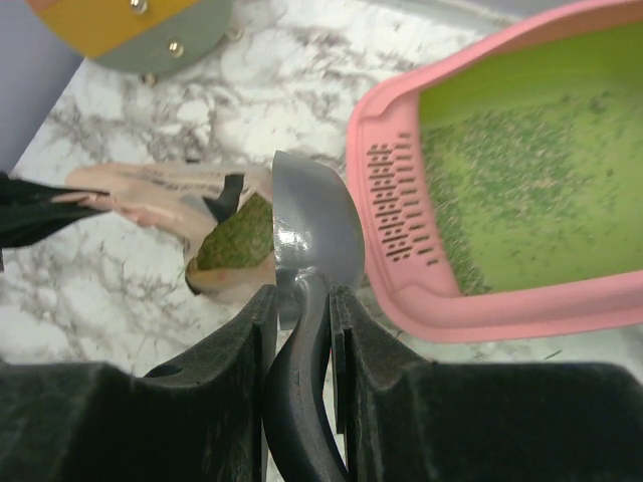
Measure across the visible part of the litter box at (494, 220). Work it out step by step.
Real span ≈ 26.9 cm
Edges: (494, 35), (494, 338)
Span in the image = 338 − 35 = 303 px
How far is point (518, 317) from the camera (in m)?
0.32
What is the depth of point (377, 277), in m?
0.37
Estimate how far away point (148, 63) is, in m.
0.56
